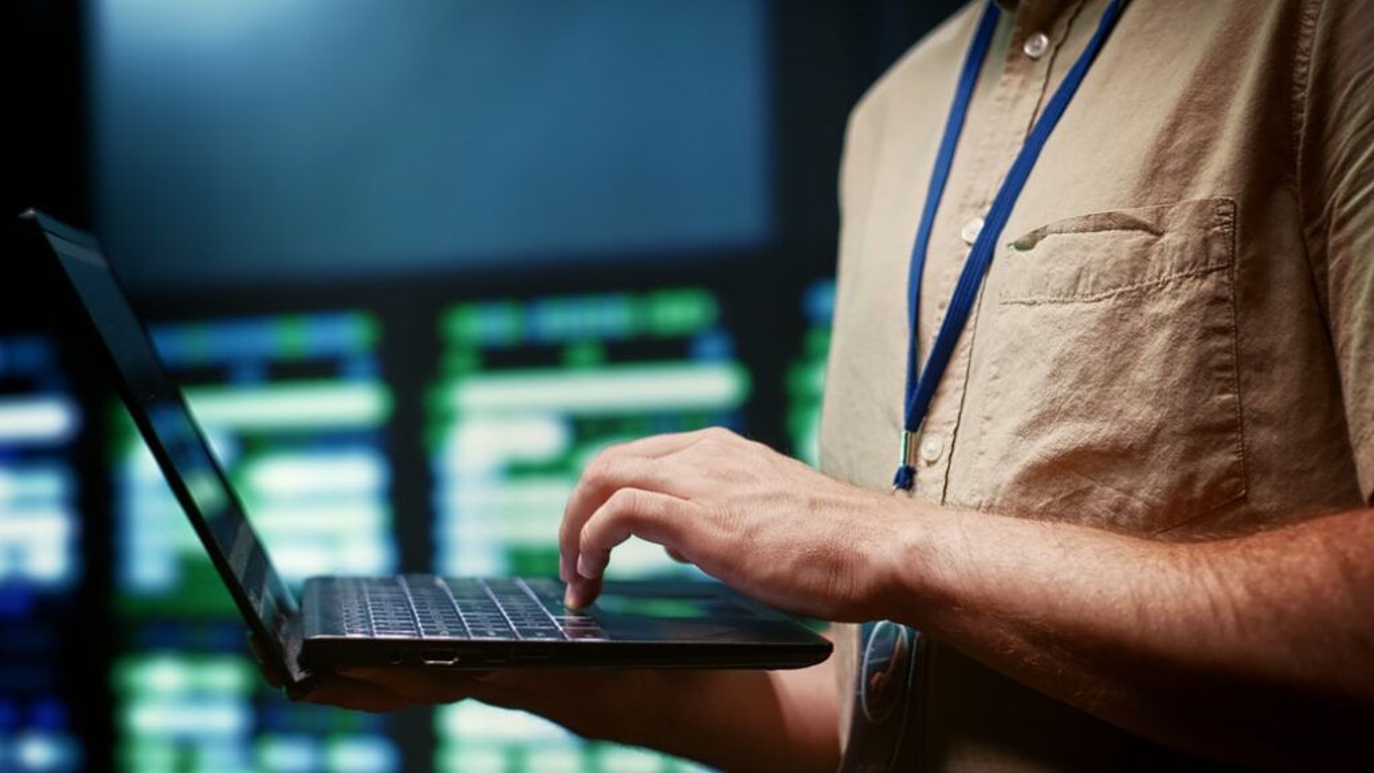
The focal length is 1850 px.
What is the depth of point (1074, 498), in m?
0.722
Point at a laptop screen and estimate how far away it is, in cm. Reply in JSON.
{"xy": [176, 436], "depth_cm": 81.6}
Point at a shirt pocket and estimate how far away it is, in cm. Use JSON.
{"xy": [1113, 369], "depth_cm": 72.0}
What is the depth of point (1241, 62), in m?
0.716
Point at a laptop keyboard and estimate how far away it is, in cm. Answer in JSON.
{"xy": [460, 608], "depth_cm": 80.3}
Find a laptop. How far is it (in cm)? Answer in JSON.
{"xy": [408, 601], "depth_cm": 81.8}
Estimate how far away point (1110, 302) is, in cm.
72.4
